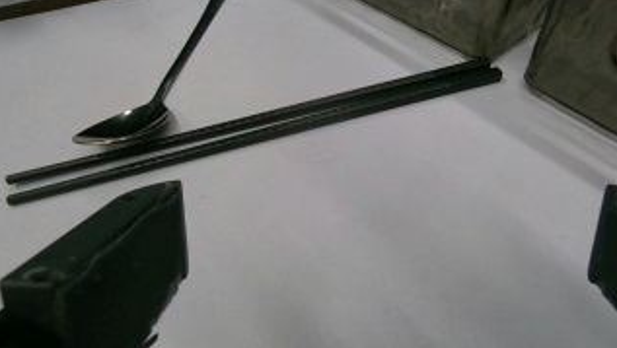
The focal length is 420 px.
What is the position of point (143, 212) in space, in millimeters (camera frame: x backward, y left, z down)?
(-73, 27, 6)

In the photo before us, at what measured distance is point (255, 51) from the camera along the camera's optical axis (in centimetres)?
25.2

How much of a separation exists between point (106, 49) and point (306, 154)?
161mm

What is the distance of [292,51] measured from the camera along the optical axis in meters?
0.25

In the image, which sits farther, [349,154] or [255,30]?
[255,30]

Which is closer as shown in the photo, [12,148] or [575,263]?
[575,263]

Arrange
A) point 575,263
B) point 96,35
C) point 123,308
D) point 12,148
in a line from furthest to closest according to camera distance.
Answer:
point 96,35 → point 12,148 → point 575,263 → point 123,308

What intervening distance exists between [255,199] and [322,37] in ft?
0.40

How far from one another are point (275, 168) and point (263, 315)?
0.220 ft

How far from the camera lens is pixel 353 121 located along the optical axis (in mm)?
206

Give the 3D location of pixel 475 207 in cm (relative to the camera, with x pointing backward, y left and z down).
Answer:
(-16.7, -6.8, 1.3)

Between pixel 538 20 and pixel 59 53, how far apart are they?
28.8 cm

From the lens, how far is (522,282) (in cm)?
14.5

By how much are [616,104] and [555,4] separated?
5.0 centimetres

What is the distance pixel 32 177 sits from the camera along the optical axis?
0.669 ft

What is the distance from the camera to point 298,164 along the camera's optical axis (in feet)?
0.63

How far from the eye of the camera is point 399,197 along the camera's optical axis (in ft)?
0.57

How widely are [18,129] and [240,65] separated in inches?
4.65

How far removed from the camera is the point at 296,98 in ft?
0.72

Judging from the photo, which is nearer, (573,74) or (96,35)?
(573,74)

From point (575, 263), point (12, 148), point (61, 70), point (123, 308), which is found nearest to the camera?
point (123, 308)

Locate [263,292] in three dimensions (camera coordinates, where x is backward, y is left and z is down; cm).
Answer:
(-15.5, 1.6, 4.3)

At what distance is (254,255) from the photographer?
6.50 inches
